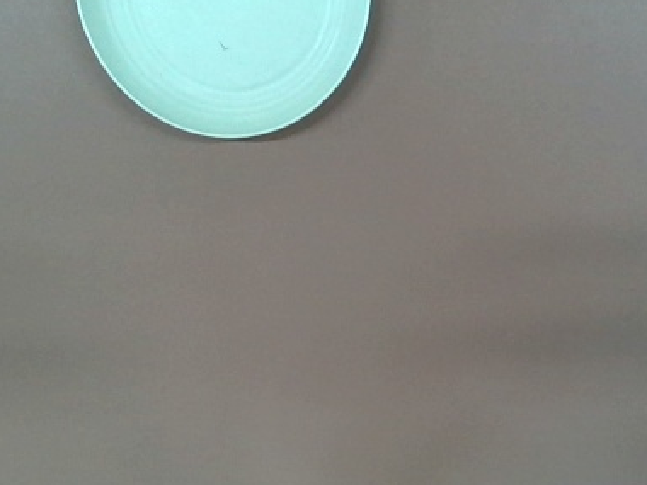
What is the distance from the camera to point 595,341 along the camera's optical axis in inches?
23.97

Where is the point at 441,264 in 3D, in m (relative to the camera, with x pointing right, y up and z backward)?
(0.108, -0.021, -0.593)

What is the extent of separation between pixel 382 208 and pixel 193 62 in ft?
0.651

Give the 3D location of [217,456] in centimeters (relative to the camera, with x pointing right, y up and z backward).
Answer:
(-10.6, -21.4, -65.0)

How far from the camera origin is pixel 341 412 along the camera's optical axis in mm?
635

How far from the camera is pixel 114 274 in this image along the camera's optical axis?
60.4cm

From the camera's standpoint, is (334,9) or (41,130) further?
(41,130)

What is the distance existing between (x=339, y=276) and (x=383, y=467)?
0.206 metres

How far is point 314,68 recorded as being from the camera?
21.41 inches

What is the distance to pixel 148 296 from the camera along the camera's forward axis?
60.9 centimetres

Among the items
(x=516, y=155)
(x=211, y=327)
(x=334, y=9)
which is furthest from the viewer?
(x=211, y=327)

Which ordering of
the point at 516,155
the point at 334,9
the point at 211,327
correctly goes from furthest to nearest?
1. the point at 211,327
2. the point at 516,155
3. the point at 334,9

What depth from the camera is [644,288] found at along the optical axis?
1.949 ft

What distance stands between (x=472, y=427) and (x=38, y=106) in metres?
0.491

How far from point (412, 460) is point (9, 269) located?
0.422 metres

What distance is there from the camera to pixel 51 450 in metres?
0.652

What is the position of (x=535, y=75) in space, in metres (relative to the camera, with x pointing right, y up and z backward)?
(0.177, 0.139, -0.549)

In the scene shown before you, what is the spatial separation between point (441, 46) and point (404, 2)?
0.152 feet

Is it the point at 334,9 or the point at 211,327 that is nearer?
the point at 334,9

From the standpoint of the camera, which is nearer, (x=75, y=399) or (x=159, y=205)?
(x=159, y=205)

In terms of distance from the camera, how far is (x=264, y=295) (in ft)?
1.985

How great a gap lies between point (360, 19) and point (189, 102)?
0.153m

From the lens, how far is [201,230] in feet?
1.941
